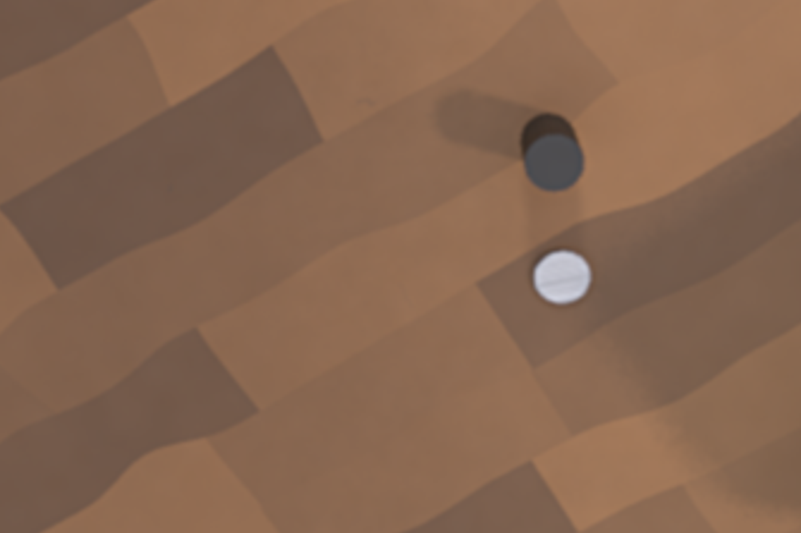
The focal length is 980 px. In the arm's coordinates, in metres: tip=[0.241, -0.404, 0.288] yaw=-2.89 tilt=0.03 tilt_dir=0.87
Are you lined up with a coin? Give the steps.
Coin: at (563, 276)
Going straight down, the gripper lands at: (450, 66)
Offset right in the picture ~ 0.038 m
Offset up in the picture ~ -0.068 m
Picture right, in the arm's axes = (cos(yaw), sin(yaw)) = (cos(-2.89), sin(-2.89)) = (-0.969, -0.249)
Picture up, in the arm's axes = (-sin(yaw), cos(yaw)) = (0.249, -0.969)
Move = offset right * picture right + offset up * picture up = 0.038 * (-0.969, -0.249) + (-0.068) * (0.249, -0.969) = (-0.054, 0.056) m
Goal = tip + move = (0.241, -0.404) + (-0.054, 0.056) = (0.187, -0.348) m
Distance to move = sqrt((-0.054)**2 + 0.056**2) = 0.078 m
Lined up (within 0.02 m)? 0.078 >= 0.02, so no
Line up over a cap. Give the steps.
Cap: at (551, 151)
Going straight down, the gripper lands at: (450, 66)
Offset right in the picture ~ 0.029 m
Offset up in the picture ~ -0.019 m
Picture right, in the arm's axes = (cos(yaw), sin(yaw)) = (cos(-2.89), sin(-2.89)) = (-0.969, -0.249)
Picture up, in the arm's axes = (-sin(yaw), cos(yaw)) = (0.249, -0.969)
Move = offset right * picture right + offset up * picture up = 0.029 * (-0.969, -0.249) + (-0.019) * (0.249, -0.969) = (-0.033, 0.011) m
Goal = tip + move = (0.241, -0.404) + (-0.033, 0.011) = (0.208, -0.393) m
Distance to move = sqrt((-0.033)**2 + 0.011**2) = 0.035 m
Lined up before the move (within 0.02 m)? 0.035 >= 0.02, so no
